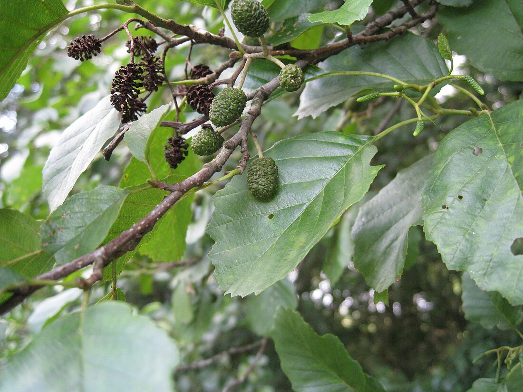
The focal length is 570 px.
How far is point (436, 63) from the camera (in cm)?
28.0
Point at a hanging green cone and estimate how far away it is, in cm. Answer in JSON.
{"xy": [227, 106], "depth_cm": 22.3}
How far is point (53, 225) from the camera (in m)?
0.20
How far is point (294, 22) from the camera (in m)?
0.27
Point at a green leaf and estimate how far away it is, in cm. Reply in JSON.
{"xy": [291, 210], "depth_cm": 23.0}
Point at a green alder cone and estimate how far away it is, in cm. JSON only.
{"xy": [262, 178], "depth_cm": 22.7}
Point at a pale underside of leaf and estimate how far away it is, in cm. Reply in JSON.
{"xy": [372, 59], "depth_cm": 28.7}
